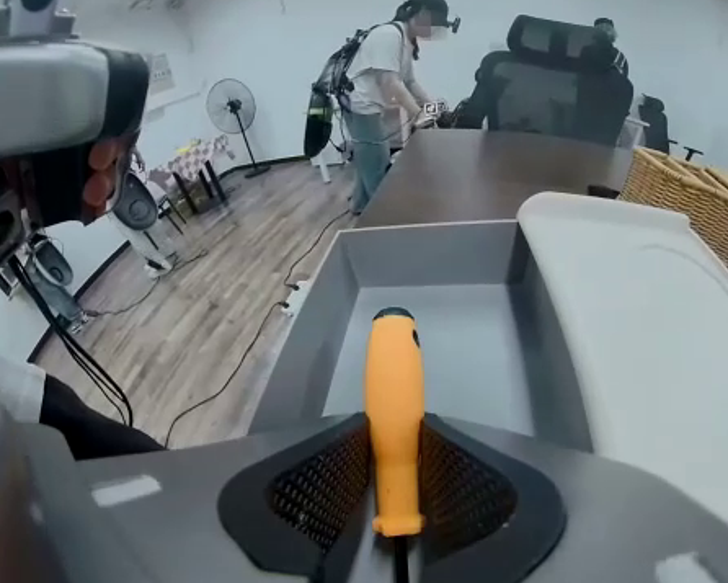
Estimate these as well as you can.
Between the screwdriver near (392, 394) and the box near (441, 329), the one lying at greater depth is the box.
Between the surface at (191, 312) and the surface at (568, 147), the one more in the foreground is the surface at (568, 147).
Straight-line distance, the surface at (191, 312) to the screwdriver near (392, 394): 166.5 centimeters.
